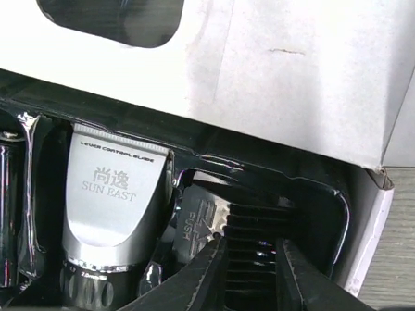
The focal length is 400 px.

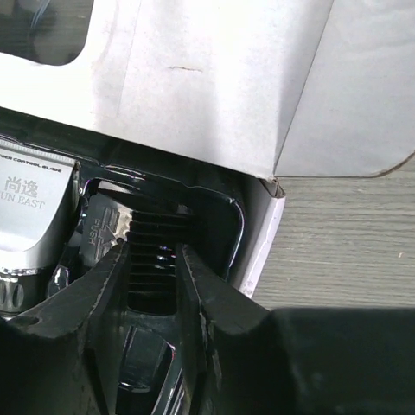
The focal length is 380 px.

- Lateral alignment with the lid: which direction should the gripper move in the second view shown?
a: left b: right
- b: right
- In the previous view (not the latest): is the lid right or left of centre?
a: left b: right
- b: right
